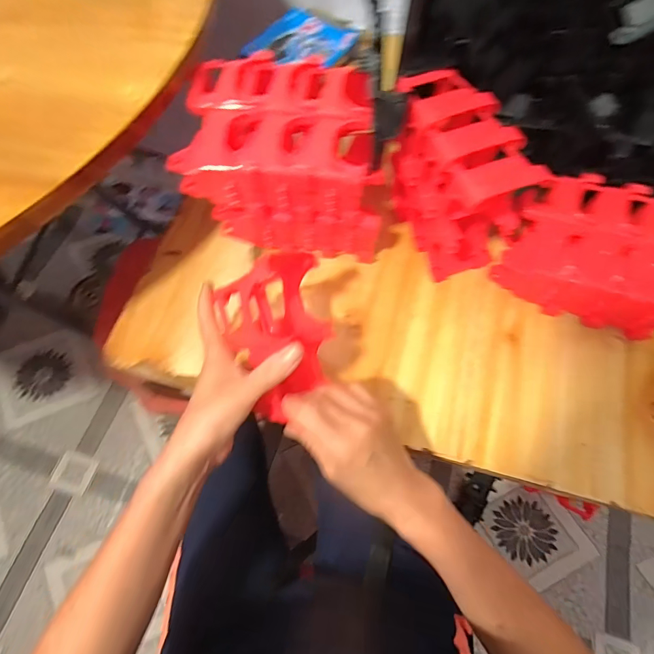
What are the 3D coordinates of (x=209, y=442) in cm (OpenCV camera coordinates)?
(-9.1, 8.9, 29.8)

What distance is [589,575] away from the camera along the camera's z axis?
0.815 meters

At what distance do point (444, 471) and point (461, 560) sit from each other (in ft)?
2.040

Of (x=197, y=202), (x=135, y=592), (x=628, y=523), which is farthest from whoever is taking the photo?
(x=628, y=523)

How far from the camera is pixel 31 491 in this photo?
2.884ft

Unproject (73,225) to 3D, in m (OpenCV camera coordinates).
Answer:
(-0.760, -0.305, 1.153)

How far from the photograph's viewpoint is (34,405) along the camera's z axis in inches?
37.54

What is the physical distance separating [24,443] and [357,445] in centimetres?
98.7

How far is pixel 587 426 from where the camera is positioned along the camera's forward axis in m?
0.409

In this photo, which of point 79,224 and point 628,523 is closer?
point 628,523

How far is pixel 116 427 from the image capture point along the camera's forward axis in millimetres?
927

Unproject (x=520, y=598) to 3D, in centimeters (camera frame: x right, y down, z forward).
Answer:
(14.9, 21.0, 29.7)

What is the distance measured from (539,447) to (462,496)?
1.798ft

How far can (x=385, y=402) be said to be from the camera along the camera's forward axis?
41.4 cm

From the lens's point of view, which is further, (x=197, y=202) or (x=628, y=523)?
(x=628, y=523)

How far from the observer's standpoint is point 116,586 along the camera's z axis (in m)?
0.281

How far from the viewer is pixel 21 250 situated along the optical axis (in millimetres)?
975

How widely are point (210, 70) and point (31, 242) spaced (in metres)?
0.884

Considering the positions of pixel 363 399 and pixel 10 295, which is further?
pixel 10 295

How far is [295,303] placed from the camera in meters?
0.390

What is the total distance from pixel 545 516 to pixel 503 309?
0.660 metres

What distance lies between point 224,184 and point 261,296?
11.4 cm

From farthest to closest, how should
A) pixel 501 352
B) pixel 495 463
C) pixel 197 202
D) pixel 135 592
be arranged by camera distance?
pixel 197 202
pixel 501 352
pixel 495 463
pixel 135 592
